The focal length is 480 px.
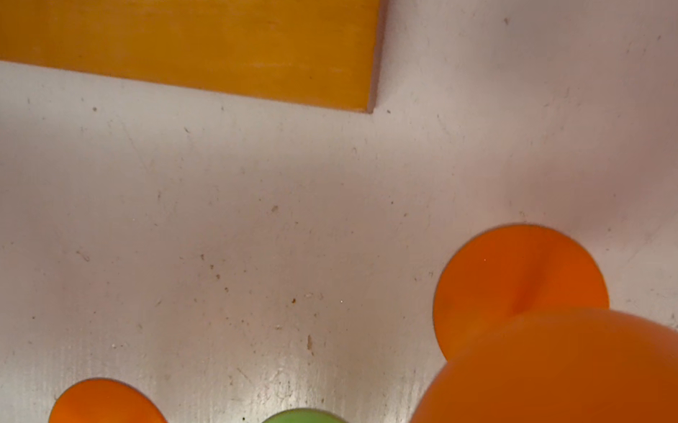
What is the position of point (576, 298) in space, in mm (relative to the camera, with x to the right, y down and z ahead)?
(102, 36, 196)

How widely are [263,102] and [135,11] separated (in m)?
0.06

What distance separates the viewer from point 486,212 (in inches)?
7.99

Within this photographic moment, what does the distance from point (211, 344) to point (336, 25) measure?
0.496ft

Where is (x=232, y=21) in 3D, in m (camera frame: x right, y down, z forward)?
(-0.040, -0.068, 0.198)

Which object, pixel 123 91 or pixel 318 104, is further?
pixel 123 91

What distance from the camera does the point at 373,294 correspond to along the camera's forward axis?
219 millimetres

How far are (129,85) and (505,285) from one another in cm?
18.8

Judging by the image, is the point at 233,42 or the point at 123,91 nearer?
the point at 233,42

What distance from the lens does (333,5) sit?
0.19m

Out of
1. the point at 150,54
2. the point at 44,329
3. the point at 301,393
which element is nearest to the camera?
the point at 150,54

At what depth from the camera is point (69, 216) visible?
25.0 cm

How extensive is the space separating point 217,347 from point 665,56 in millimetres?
229

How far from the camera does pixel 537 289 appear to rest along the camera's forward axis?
20.0 centimetres

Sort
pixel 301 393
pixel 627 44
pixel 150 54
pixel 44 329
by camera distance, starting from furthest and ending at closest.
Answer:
pixel 44 329 → pixel 301 393 → pixel 150 54 → pixel 627 44

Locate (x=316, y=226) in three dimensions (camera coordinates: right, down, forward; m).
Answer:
(-0.010, 0.008, 0.221)

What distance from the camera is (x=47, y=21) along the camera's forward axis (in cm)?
21.7

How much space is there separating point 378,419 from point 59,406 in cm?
17.3

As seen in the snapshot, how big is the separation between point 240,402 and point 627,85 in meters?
0.22

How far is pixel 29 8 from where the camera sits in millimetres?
218

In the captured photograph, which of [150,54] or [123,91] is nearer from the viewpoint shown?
[150,54]

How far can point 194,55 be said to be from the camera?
0.20 metres

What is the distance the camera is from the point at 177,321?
9.61 inches
